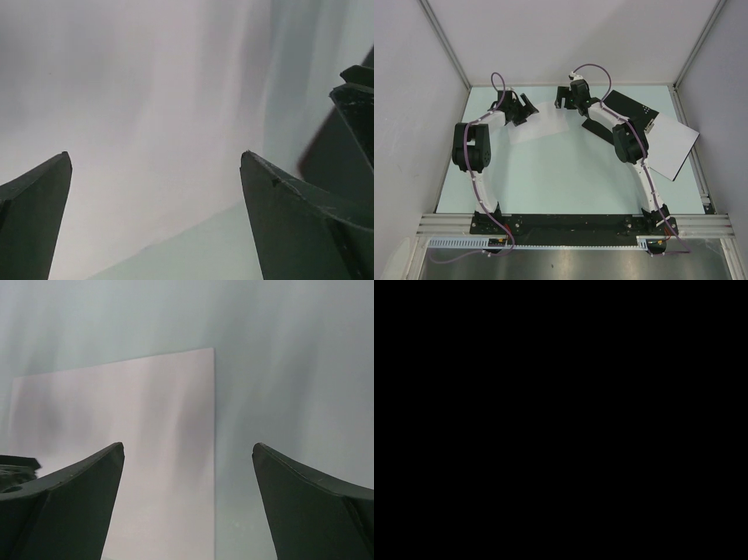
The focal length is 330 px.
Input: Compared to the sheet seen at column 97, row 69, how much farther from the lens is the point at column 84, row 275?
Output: Estimated 32mm.
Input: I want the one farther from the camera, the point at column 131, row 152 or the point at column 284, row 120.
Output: Probably the point at column 284, row 120.
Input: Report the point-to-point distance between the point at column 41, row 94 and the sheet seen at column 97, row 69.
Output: 34mm or so.
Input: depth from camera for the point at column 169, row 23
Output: 201mm from the camera.
